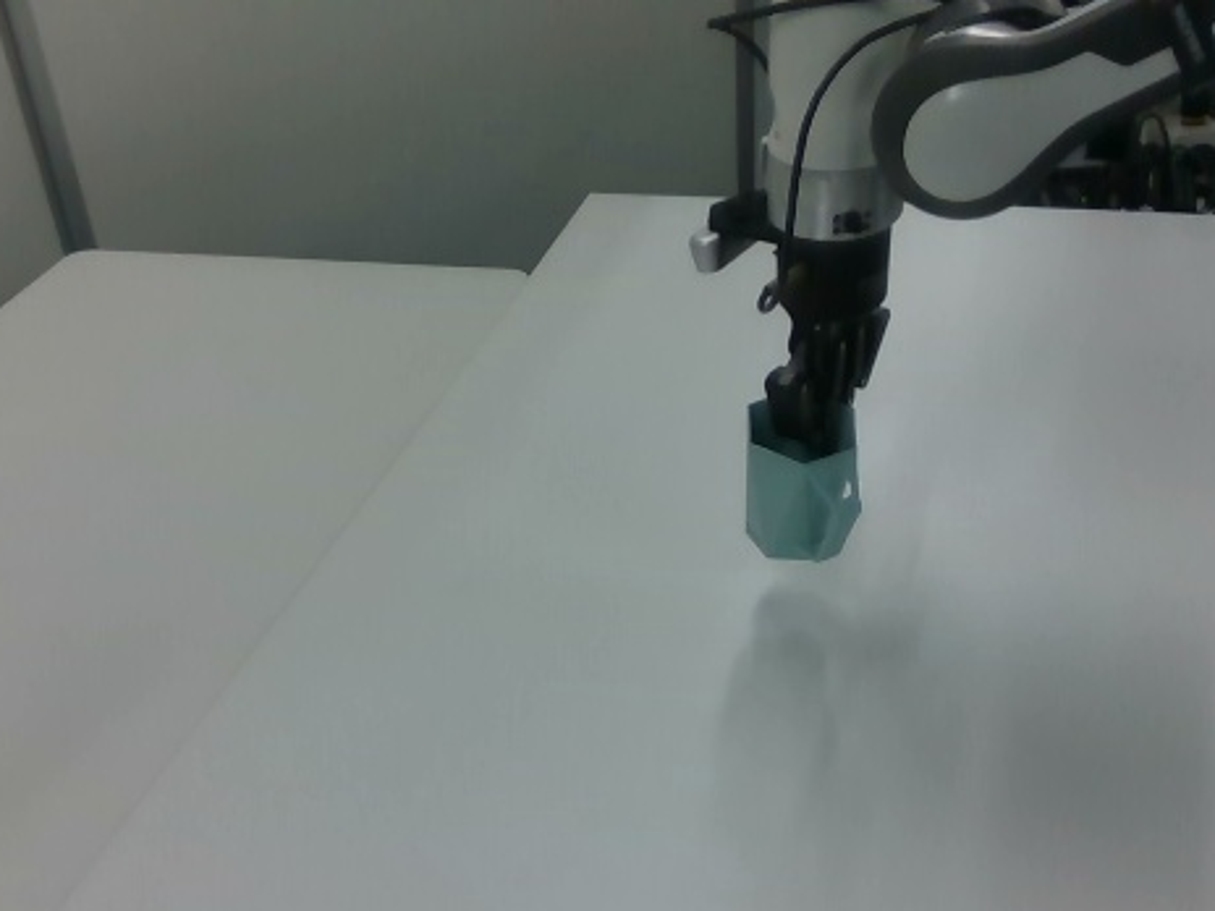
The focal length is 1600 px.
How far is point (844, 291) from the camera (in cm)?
105.1
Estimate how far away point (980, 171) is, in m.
0.88
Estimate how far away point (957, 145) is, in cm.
87.1
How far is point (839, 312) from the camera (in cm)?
106.0
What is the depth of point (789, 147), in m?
1.00
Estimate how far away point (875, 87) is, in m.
0.96
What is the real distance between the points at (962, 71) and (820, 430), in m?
0.32
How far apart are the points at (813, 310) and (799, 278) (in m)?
0.02
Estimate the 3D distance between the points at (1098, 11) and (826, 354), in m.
0.30
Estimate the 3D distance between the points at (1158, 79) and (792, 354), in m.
0.30
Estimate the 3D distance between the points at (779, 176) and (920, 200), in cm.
13.5
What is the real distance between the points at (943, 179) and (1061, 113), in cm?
6.8
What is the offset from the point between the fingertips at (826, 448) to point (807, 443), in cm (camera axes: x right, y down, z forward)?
-1.7, -0.2, -1.8
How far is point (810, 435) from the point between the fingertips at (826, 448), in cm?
2.9
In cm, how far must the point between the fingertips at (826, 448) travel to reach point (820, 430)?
3.5
